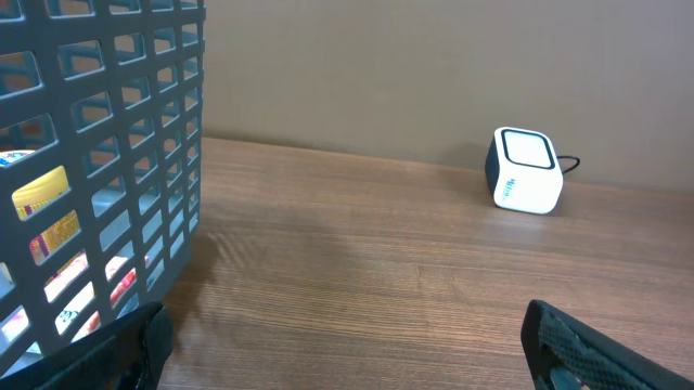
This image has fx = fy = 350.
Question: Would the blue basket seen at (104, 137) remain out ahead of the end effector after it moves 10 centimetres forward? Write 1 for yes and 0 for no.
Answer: 0

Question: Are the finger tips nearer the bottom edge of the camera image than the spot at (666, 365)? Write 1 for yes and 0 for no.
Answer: 0

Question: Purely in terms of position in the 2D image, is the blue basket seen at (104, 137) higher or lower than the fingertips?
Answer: higher

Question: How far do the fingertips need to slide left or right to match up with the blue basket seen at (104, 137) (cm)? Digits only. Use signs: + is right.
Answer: -11.1

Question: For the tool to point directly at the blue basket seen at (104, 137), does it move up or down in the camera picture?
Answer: up

